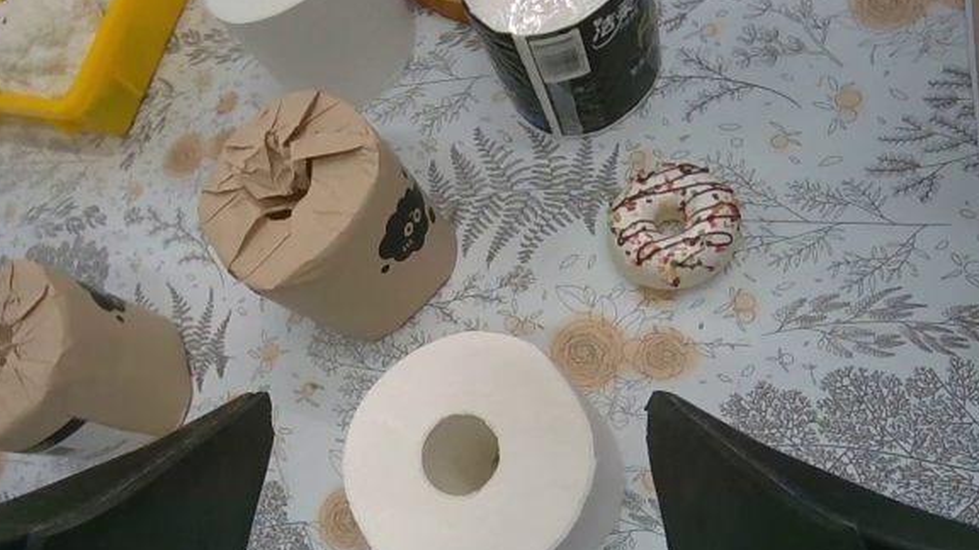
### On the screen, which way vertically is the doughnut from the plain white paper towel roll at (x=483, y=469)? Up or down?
up

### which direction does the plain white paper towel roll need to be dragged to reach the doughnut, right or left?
right

